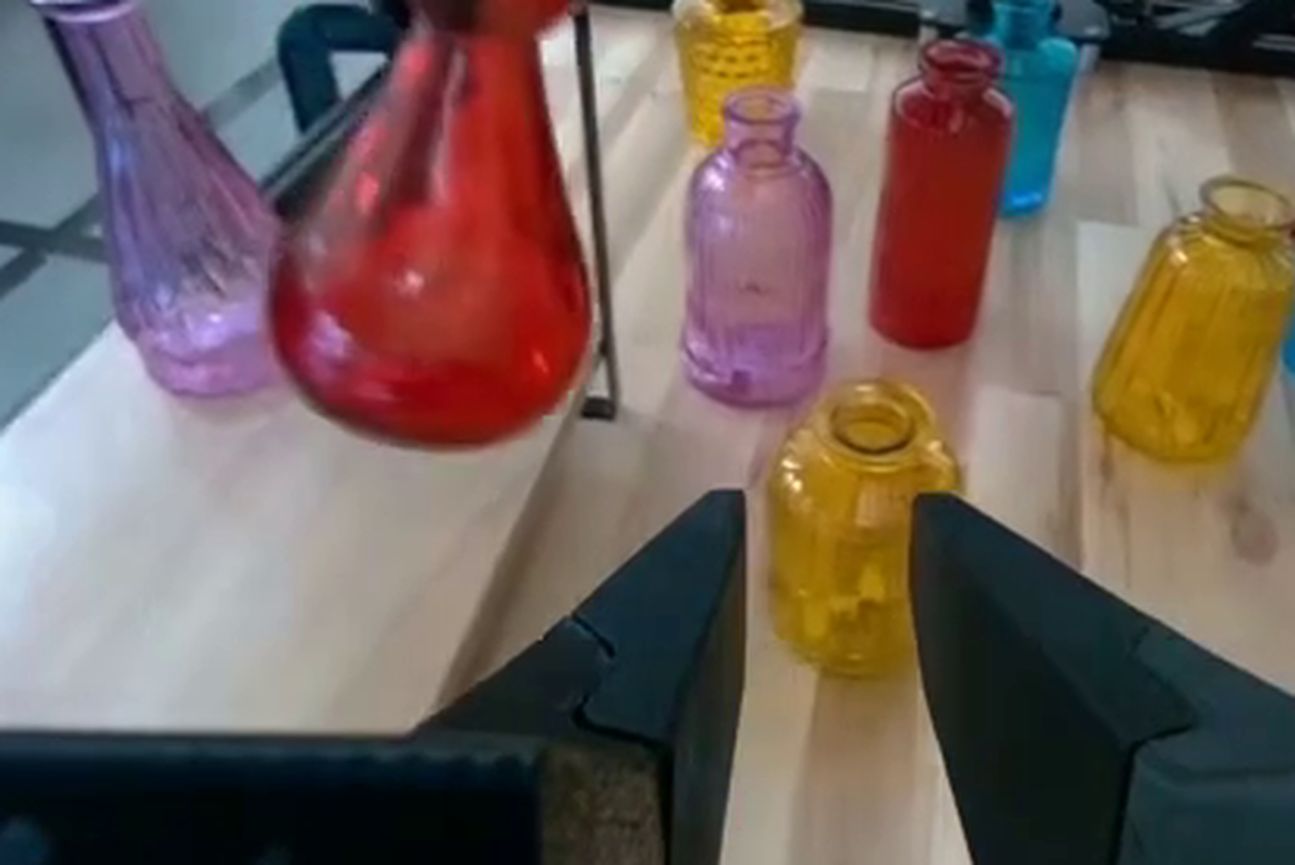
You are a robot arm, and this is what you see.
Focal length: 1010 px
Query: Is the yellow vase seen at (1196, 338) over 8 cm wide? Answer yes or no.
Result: No
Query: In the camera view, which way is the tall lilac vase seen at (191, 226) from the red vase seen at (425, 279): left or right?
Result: left
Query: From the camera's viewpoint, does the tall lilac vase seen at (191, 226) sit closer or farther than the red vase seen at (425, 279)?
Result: farther
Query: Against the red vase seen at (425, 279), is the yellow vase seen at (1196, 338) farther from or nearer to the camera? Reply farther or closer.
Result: farther
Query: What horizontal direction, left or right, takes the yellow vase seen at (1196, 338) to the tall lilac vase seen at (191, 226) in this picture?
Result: left
